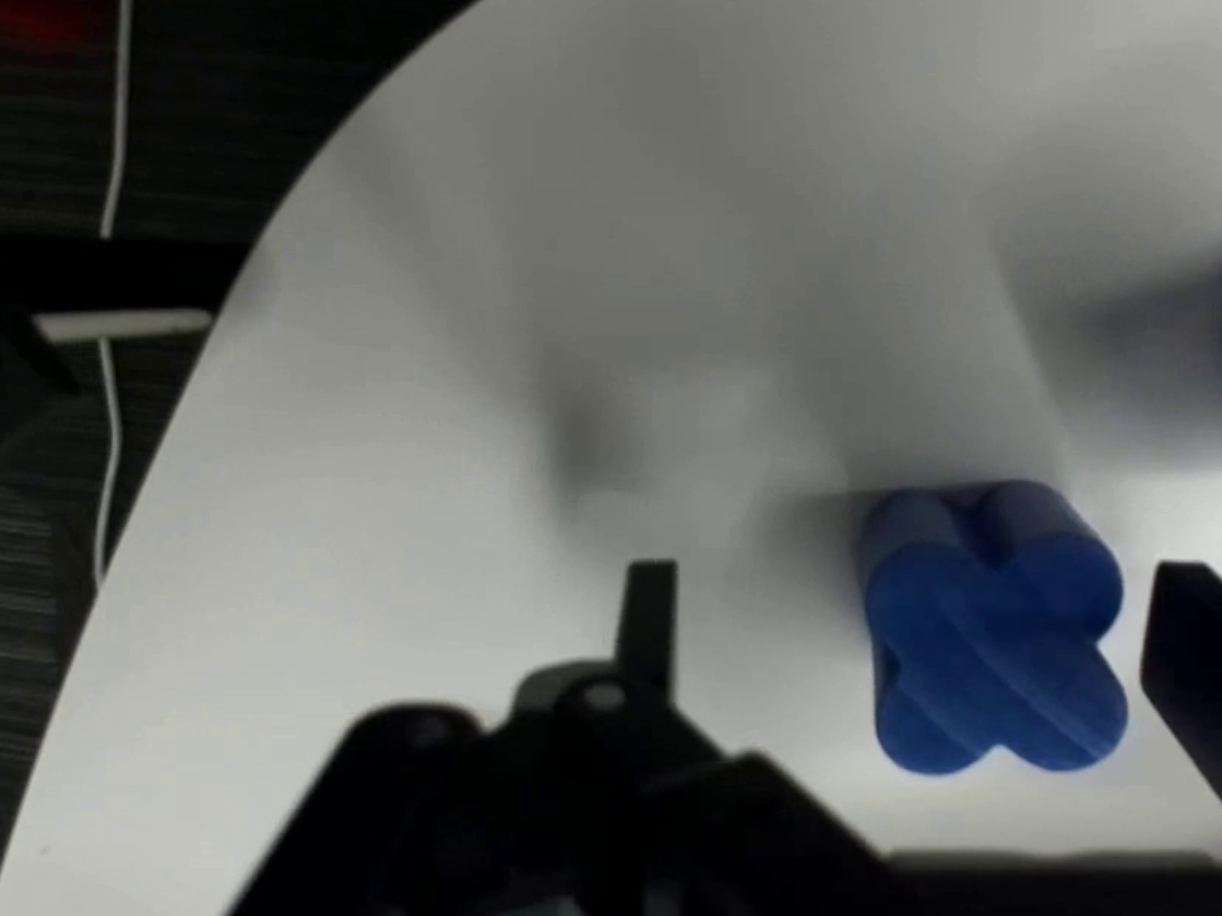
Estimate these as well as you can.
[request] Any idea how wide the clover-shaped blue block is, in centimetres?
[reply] 3.5
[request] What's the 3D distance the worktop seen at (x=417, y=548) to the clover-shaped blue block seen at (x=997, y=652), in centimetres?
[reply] 11.3
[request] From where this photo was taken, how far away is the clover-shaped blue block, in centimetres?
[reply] 15.9
